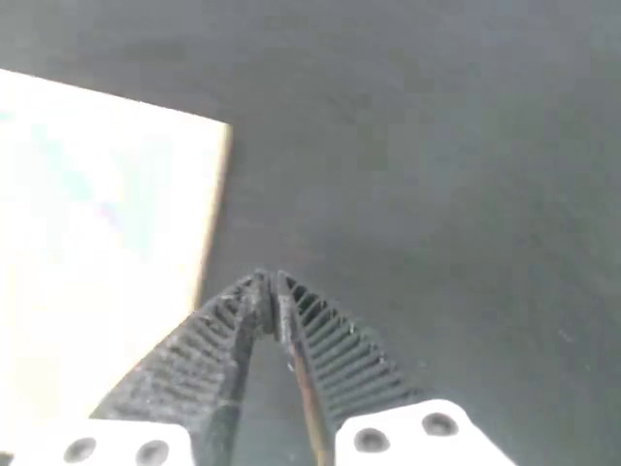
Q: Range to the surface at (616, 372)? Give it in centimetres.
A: 15.3cm
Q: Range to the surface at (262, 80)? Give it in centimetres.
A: 14.8cm
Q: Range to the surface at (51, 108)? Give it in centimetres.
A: 14.9cm
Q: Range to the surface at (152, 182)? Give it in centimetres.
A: 15.0cm
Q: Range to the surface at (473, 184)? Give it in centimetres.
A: 15.0cm
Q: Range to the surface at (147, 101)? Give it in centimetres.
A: 14.9cm
